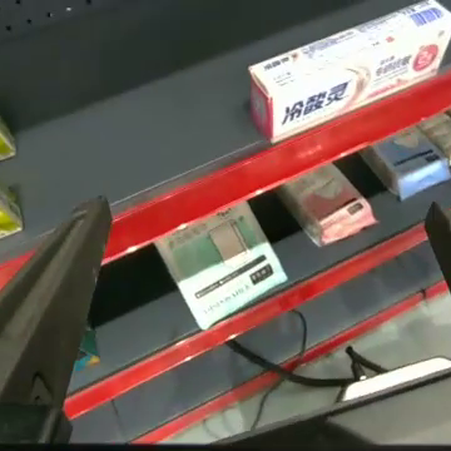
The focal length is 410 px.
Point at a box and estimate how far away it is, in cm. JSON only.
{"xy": [363, 63], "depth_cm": 34.7}
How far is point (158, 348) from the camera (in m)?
0.671
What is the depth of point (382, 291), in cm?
109.6
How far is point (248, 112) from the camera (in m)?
0.399
